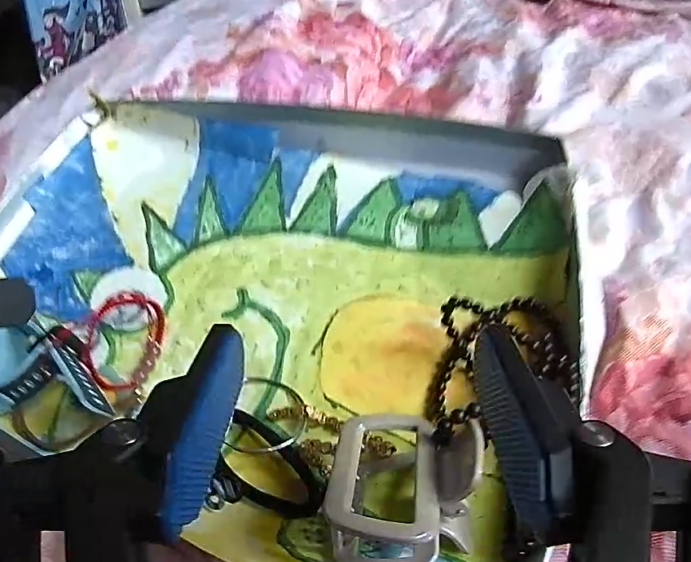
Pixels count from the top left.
The distance from the camera to the spot at (195, 158) is 33.4 cm.
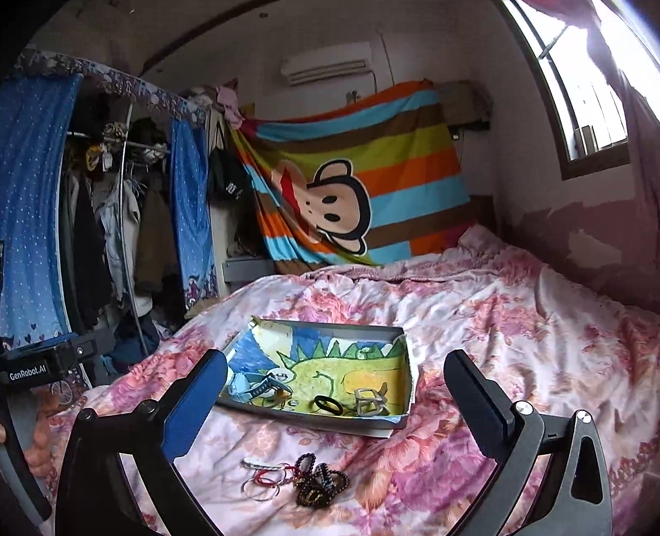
The distance from the camera to the spot at (462, 116) is 152.2 cm.
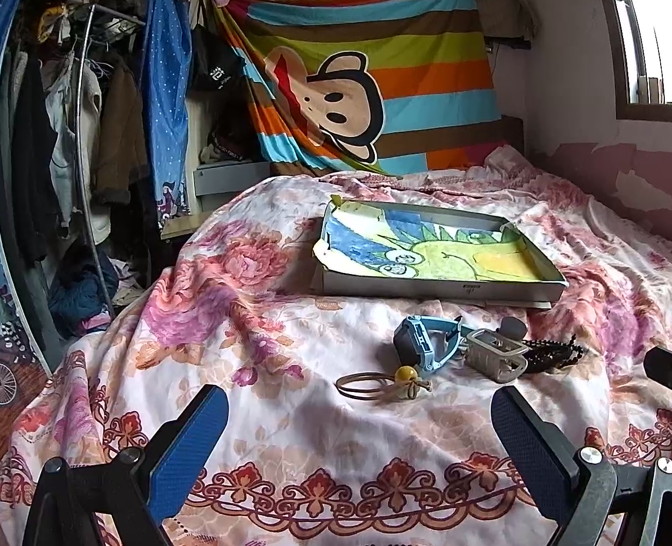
The distance from the camera to the shallow grey cardboard tray at (437, 292) is 36.8 cm.
